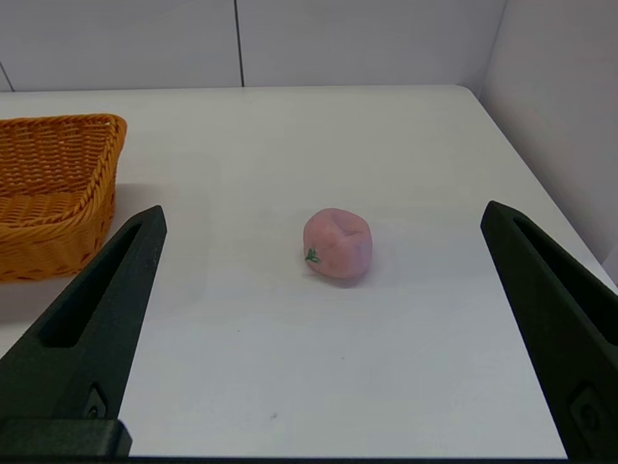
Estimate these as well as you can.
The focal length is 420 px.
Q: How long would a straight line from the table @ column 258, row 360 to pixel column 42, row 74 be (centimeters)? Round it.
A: 59 cm.
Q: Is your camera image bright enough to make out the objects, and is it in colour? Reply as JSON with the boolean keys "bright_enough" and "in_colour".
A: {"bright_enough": true, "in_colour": true}
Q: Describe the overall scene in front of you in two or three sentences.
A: A white tabletop stands against pale grey walls or panels. A small pink, roundish object with a green mark sits near the middle, and an orange-brown woven basket is partly visible at the left. The dark fingers of my gripper reach in from both sides.
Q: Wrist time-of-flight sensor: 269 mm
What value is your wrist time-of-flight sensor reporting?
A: My wrist time-of-flight sensor is reporting 269 mm.
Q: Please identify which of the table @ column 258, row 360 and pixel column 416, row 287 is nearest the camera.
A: The table @ column 258, row 360.
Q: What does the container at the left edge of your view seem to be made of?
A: Woven wicker or rattan-like material
